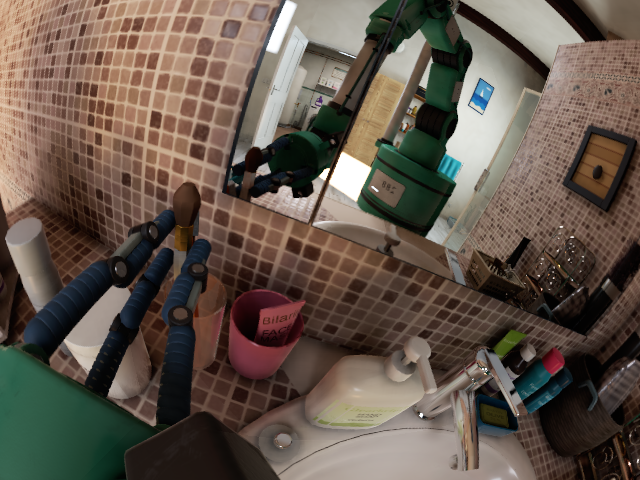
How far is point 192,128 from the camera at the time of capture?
226 millimetres

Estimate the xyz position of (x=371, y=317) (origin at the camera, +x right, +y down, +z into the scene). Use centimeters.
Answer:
(6.9, 10.4, 32.6)

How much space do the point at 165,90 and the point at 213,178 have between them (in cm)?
11.7

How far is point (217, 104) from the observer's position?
21.3cm

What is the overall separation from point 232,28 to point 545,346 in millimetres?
700

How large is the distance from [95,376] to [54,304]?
6.3 cm

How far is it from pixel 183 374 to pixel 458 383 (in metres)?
0.289

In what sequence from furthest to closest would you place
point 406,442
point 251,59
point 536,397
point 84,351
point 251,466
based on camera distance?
point 536,397
point 406,442
point 251,59
point 84,351
point 251,466

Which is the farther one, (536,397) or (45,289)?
(536,397)

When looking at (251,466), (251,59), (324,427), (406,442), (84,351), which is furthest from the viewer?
(406,442)

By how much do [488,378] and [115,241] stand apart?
1.823 ft

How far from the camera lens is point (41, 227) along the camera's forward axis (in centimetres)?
12.0

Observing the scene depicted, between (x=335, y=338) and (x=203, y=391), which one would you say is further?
(x=335, y=338)

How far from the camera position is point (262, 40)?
0.585ft

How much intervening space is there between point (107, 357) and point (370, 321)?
11.91 inches

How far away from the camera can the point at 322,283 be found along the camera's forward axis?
1.002 feet

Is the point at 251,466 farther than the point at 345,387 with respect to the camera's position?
No

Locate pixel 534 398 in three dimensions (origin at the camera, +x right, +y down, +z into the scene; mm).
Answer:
(434, 321, 312)

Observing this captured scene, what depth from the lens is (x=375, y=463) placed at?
266 mm

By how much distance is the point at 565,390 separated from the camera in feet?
0.925

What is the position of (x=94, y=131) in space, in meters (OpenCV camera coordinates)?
(-0.311, -0.150, 0.231)

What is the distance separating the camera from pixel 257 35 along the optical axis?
17.6cm

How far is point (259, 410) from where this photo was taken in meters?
0.243
